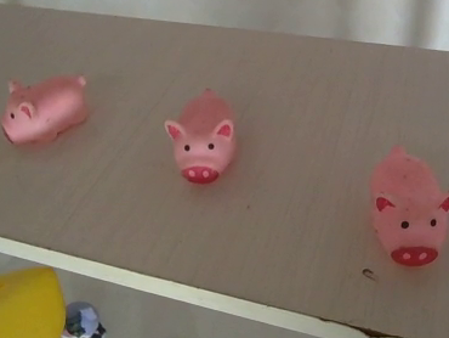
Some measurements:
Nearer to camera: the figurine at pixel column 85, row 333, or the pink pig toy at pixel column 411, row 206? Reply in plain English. The pink pig toy is in front.
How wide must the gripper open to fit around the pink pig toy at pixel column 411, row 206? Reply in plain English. About 1.6 inches across.
